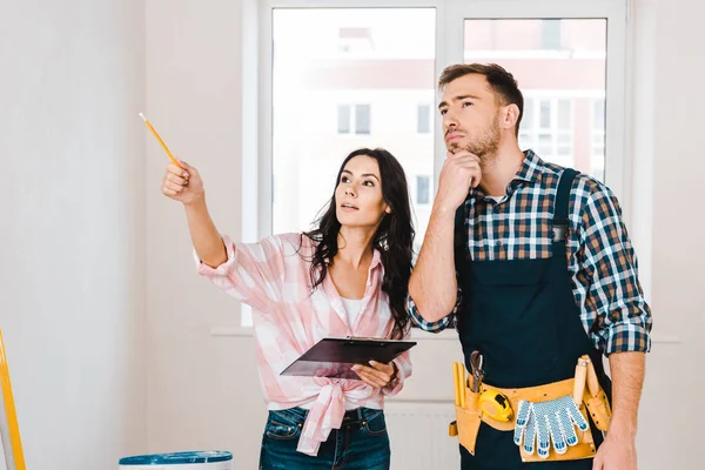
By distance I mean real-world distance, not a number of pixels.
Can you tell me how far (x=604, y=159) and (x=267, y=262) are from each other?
1.88m

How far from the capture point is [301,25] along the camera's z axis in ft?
11.7

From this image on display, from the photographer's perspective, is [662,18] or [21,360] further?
[662,18]

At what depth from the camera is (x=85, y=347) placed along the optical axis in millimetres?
2607

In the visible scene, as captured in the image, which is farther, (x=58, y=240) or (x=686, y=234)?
(x=686, y=234)

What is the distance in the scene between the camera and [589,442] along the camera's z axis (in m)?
1.82

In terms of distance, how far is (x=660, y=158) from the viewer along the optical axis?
3.19 meters

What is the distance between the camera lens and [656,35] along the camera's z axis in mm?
3205

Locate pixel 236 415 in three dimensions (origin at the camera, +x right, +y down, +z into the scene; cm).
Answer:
(-42, 65, 323)

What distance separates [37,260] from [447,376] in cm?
157

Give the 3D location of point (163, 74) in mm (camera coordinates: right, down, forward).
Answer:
(-684, -581, 3252)

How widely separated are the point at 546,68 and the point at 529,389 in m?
1.95

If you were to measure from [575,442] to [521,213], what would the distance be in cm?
48

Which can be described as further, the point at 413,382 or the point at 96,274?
the point at 413,382

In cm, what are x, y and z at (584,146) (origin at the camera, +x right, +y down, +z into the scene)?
(91, -35, 352)

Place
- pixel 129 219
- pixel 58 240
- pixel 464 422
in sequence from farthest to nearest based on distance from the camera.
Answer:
pixel 129 219 → pixel 58 240 → pixel 464 422

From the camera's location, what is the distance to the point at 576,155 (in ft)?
11.6

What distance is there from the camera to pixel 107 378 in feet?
9.27

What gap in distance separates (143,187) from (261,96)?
25.0 inches

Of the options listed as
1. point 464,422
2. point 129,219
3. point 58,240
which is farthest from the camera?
point 129,219

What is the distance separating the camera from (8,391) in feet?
4.95

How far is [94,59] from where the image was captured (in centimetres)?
267

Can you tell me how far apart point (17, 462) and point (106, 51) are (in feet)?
5.30
